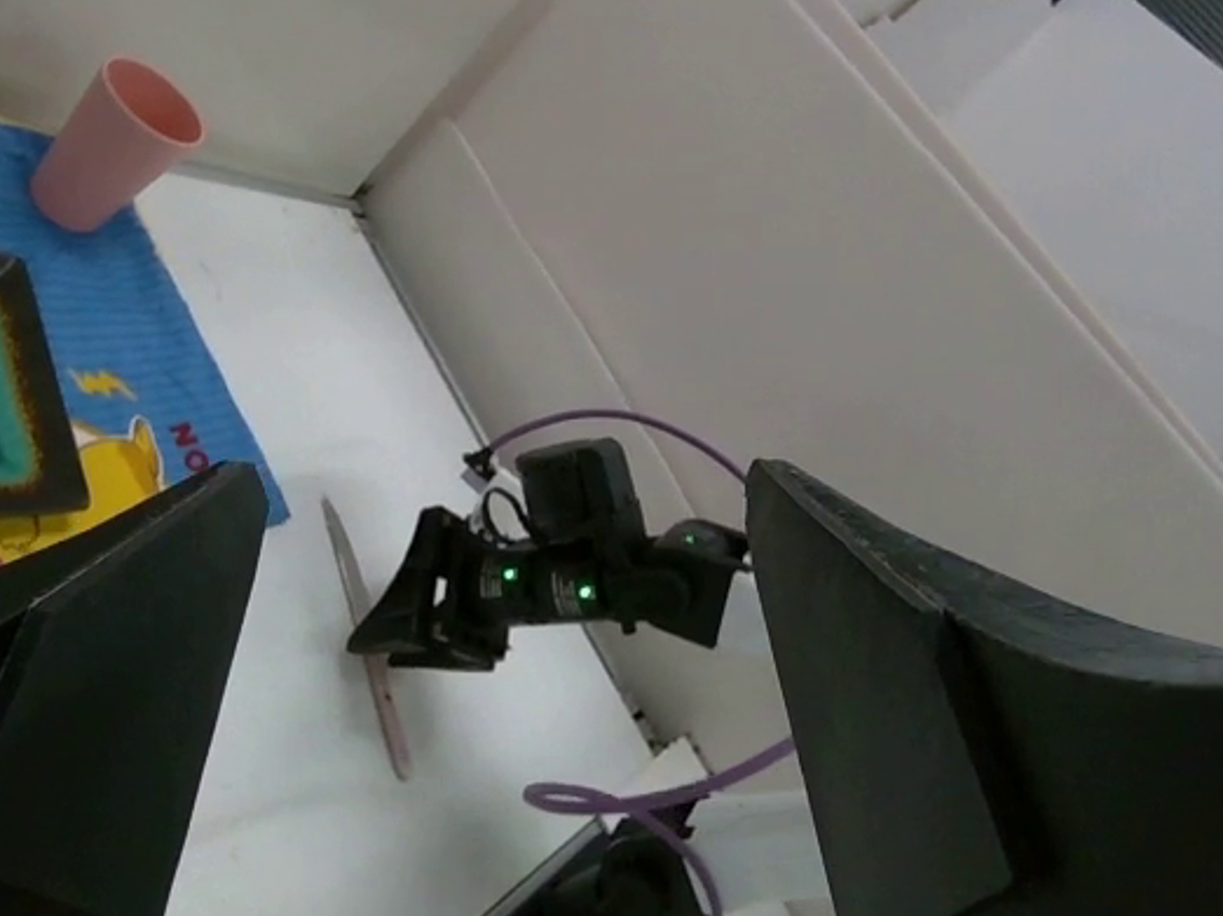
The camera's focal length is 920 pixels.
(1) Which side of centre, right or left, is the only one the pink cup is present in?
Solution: left
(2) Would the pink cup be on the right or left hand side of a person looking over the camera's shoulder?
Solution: left
